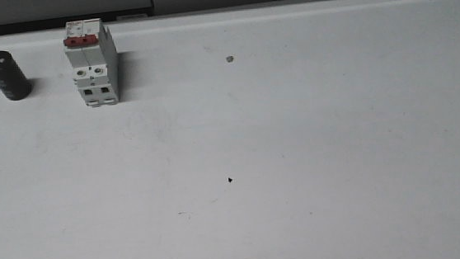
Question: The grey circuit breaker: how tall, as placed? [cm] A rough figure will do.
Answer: 7 cm

